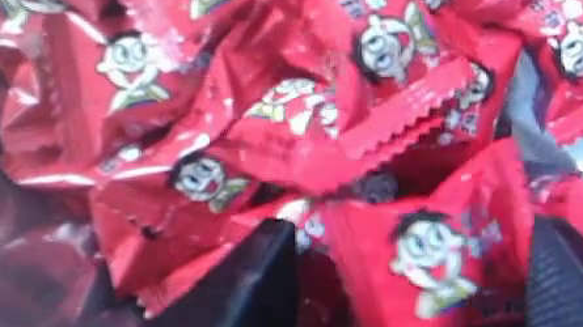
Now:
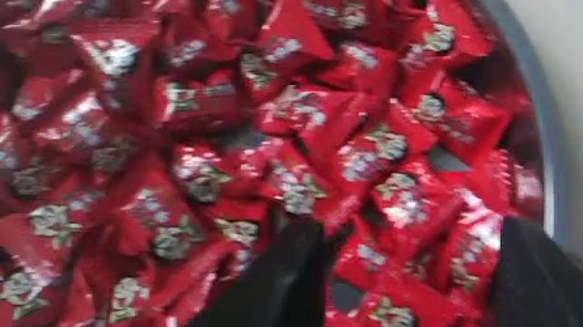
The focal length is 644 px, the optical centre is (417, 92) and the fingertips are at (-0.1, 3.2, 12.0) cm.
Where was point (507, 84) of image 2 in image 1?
out of view
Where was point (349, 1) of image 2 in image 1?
out of view
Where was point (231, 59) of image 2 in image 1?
out of view
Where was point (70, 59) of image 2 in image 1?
out of view
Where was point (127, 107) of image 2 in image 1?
out of view
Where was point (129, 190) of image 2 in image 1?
out of view
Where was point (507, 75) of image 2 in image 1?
out of view
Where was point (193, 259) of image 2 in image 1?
[414, 83]
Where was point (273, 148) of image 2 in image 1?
out of view
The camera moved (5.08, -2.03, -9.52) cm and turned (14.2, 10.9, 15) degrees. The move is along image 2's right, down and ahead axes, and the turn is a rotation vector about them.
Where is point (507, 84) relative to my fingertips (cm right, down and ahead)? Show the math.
Same point in image 1: out of view, so can't triangulate
Depth by eye ≈ 23.2 cm
Right of the camera = (x − centre x) × depth ÷ focal length = (507 − 417) × 23.2 ÷ 644 = 3.2 cm
Down from the camera = (y − centre y) × depth ÷ focal length = (84 − 92) × 23.2 ÷ 644 = -0.3 cm
Offset = (right, down, depth) − fingertips = (3.2, -0.3, 23.2) − (-0.1, 3.2, 12.0) = (3.3, -3.5, 11.2) cm
Between the fingers? no
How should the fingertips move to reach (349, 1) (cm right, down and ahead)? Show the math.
Same point in image 1: out of view, so can't triangulate
Depth by eye ≈ 23.3 cm
Right of the camera = (x − centre x) × depth ÷ focal length = (349 − 417) × 23.3 ÷ 644 = -2.5 cm
Down from the camera = (y − centre y) × depth ÷ focal length = (1 − 92) × 23.3 ÷ 644 = -3.3 cm
Offset = (right, down, depth) − fingertips = (-2.5, -3.3, 23.3) − (-0.1, 3.2, 12.0) = (-2.4, -6.5, 11.3) cm
Between the fingers? no
